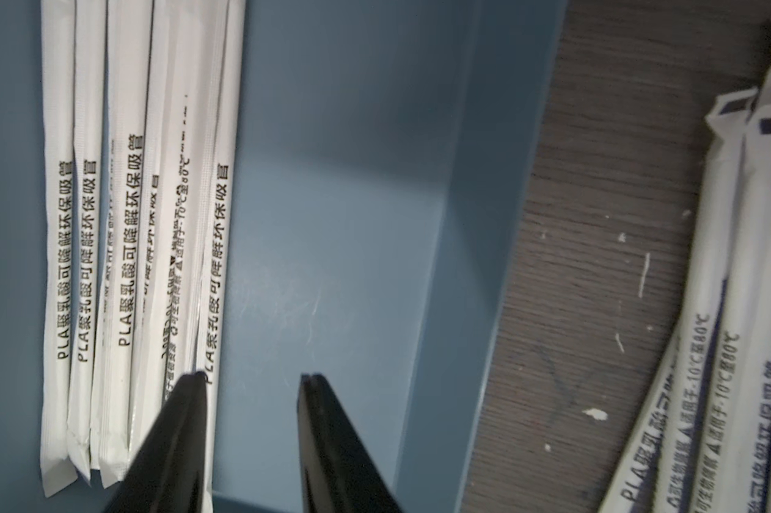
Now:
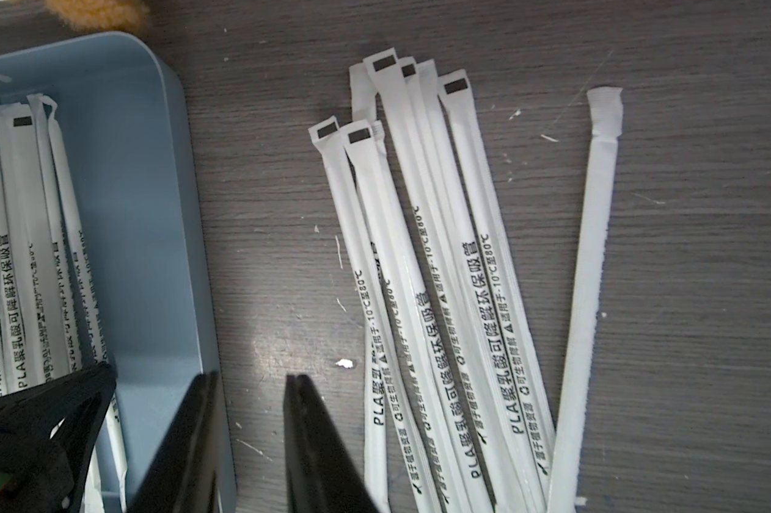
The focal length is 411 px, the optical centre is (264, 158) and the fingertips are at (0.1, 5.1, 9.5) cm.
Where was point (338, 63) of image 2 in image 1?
[755, 7]
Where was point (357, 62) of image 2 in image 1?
out of view
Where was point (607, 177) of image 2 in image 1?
out of view
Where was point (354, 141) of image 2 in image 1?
[770, 132]
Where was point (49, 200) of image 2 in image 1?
[226, 104]
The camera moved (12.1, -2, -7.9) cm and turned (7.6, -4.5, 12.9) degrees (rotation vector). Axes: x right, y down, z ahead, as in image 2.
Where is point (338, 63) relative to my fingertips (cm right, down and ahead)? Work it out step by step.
In image 1: (755, 7)
Lens distortion: small
Corrected for the turn = (755, 7) rotated by (-7.6, 4.5, -12.9) degrees = (764, -57)
Shift in x = 764 - 338 = 426 px
Pixels from centre = 764 - 264 = 500 px
Depth = (focal length * move right - pixels from centre * move ahead) / shift = (411 * 12.1 - 500 * (-7.9)) / 426 = (4973.1 - (-3950)) / 426 = 8923.1 / 426 = 20.9 cm
Right of the camera ~ 3.8 cm
Down from the camera ~ -4.5 cm
From the fingertips = (right, down, depth) - fingertips = (3.8, -4.5, 20.9) - (0.1, 5.1, 9.5) = (3.7, -9.6, 11.4) cm
Between the fingers? no
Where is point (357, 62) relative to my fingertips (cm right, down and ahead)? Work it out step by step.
In image 1: out of view, so can't triangulate
Depth ~ 20.6 cm
Right of the camera ~ 4.7 cm
Down from the camera ~ -4.5 cm
From the fingertips = (right, down, depth) - fingertips = (4.7, -4.5, 20.6) - (0.1, 5.1, 9.5) = (4.6, -9.6, 11.1) cm
Between the fingers? no
